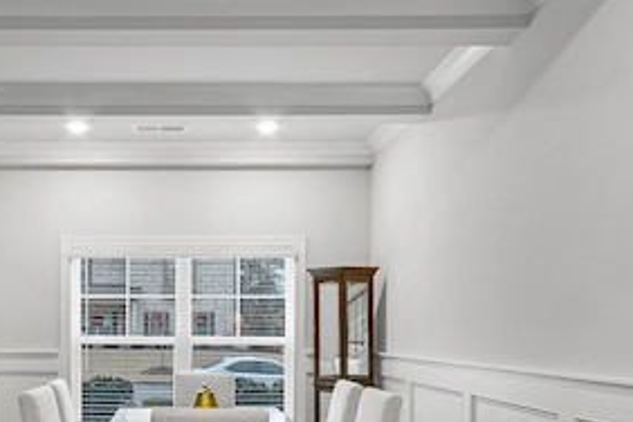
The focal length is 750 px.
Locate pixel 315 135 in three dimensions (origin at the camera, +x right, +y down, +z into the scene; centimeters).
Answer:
(-3, -54, 569)

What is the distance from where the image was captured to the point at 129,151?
5750mm

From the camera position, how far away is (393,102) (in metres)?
4.56

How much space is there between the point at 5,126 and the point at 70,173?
0.73 metres

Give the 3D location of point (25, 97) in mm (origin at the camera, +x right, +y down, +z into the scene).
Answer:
(-1690, -657, 4299)

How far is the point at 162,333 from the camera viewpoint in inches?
228

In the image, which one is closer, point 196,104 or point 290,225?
point 196,104

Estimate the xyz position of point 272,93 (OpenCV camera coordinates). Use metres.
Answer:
(-0.27, -0.66, 4.42)

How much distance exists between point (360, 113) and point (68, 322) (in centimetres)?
278

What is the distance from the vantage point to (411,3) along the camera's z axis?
3264 mm

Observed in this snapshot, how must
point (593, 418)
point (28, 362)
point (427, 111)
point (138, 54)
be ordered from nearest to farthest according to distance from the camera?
point (593, 418) → point (138, 54) → point (427, 111) → point (28, 362)

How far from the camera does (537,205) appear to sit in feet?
10.6

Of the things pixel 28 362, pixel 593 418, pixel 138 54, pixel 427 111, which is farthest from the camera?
pixel 28 362

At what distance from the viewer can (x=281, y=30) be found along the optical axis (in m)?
3.22

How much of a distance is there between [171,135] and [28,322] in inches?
72.0

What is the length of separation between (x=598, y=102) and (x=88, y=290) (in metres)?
4.12

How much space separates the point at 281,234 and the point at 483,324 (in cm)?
249

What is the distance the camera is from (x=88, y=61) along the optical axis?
12.9 ft

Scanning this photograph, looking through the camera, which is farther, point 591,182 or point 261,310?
point 261,310

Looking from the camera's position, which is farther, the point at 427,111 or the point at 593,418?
the point at 427,111

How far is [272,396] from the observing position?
19.1 feet

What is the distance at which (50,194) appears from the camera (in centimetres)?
569

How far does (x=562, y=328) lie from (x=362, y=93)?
6.73 feet
